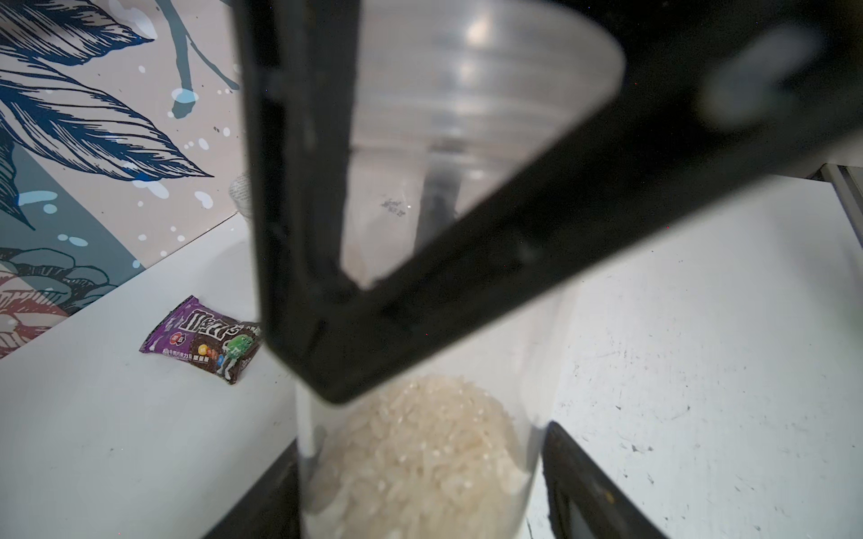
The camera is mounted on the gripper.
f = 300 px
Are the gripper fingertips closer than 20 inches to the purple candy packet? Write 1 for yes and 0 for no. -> 1
